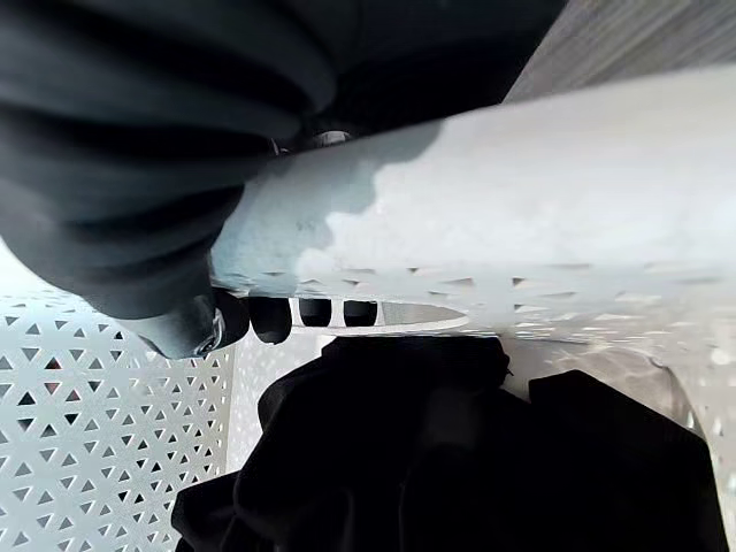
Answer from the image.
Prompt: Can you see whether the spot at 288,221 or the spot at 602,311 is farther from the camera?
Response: the spot at 602,311

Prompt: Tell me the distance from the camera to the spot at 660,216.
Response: approximately 41 mm

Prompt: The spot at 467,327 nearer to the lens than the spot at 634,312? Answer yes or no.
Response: no

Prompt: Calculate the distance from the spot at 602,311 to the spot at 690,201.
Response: approximately 55 mm

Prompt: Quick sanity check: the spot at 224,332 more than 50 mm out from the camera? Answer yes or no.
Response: yes

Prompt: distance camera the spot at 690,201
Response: approximately 39 mm

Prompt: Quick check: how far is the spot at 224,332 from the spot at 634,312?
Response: approximately 109 mm

